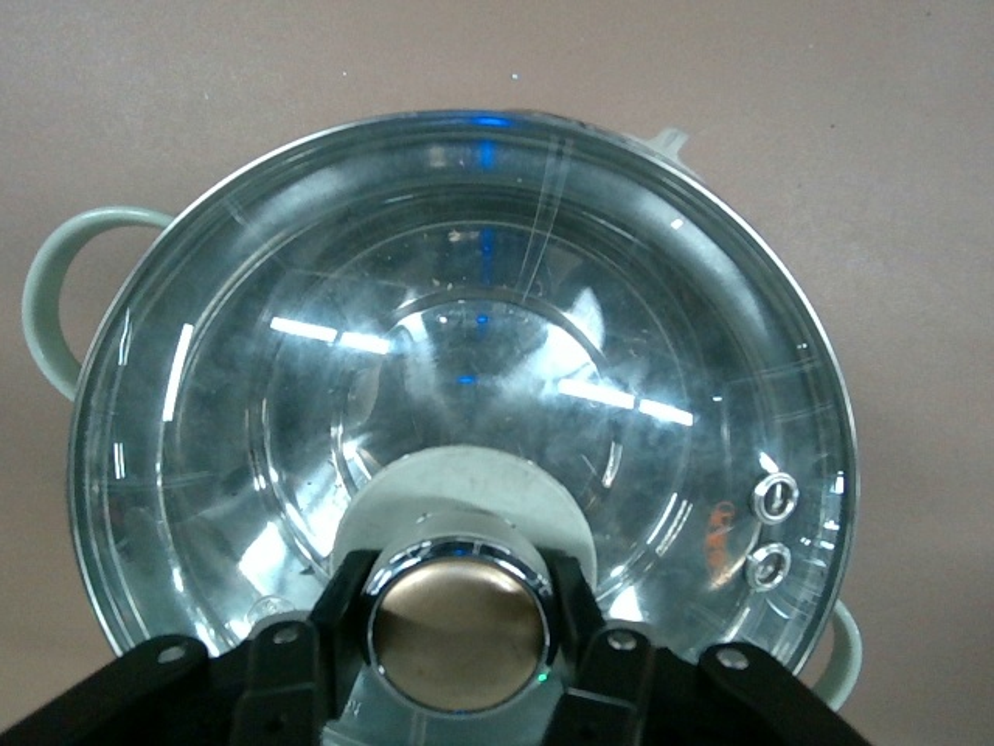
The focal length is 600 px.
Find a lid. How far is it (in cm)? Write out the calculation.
Pixel: (409, 283)
Edges: (83, 375), (846, 396)
Apparent span = √((846 − 83)² + (396 − 375)²) = 763 px
Actual span ≈ 22.2 cm
Depth = focal length × actual span / apparent span = 600 × 22.2 / 763 = 17.5 cm
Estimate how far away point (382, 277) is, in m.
0.192
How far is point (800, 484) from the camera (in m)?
0.183
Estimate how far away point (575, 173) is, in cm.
16.9
